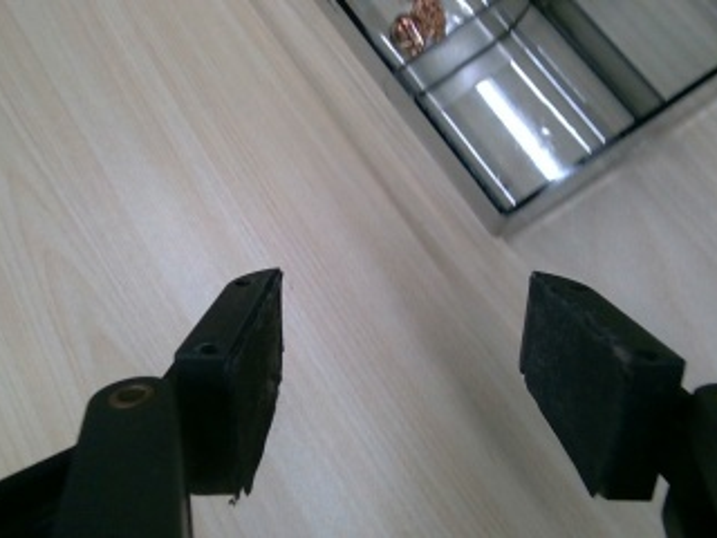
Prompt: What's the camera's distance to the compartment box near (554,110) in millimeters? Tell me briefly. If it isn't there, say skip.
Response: About 170 mm from the camera.

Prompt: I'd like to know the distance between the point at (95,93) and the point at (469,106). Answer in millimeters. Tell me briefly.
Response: Best guess: 157 mm.

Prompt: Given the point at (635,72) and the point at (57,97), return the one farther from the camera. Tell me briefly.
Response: Looks like the point at (57,97).

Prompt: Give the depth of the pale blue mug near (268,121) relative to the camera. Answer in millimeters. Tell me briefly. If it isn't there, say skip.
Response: skip

